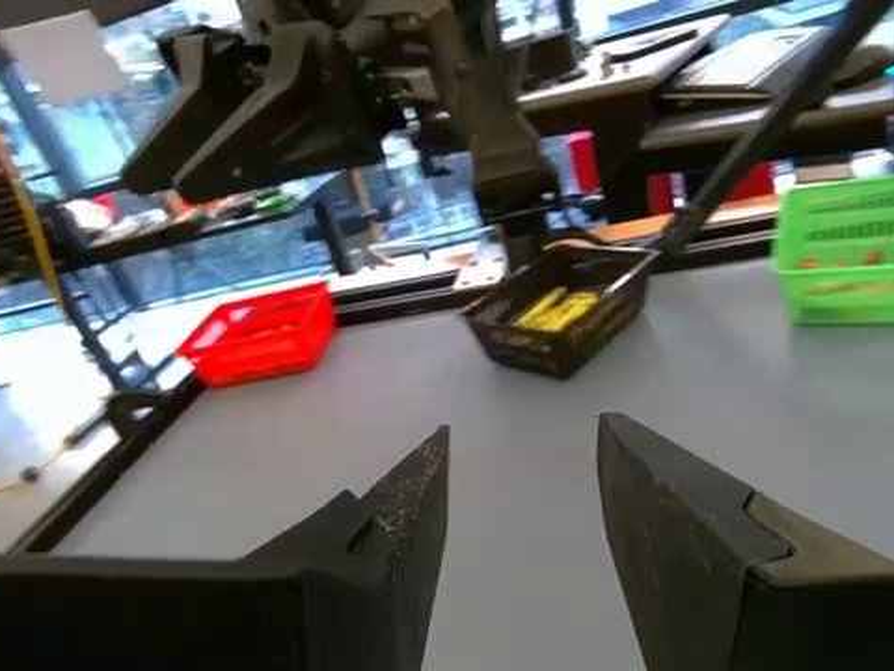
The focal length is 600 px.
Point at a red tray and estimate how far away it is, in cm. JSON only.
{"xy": [261, 338], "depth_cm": 62.1}
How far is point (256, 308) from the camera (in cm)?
71.9
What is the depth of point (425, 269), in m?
0.764
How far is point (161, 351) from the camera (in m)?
3.228
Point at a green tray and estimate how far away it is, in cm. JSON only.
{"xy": [853, 220], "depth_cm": 52.5}
